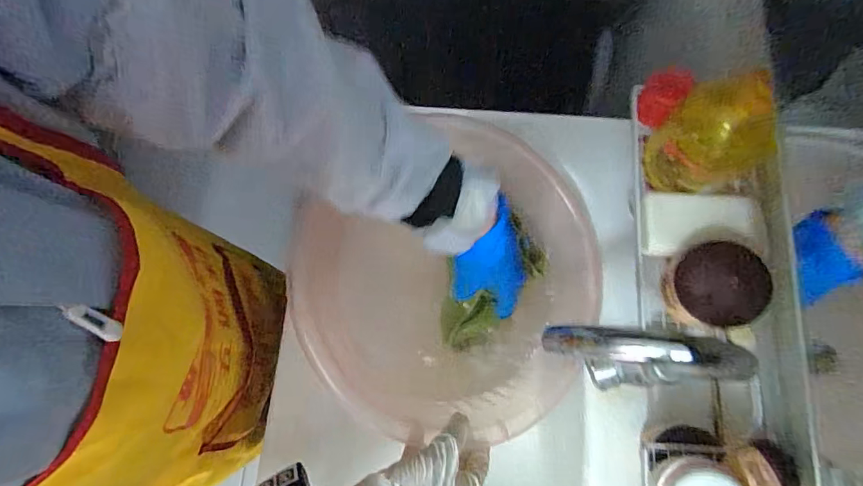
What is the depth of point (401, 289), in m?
0.454
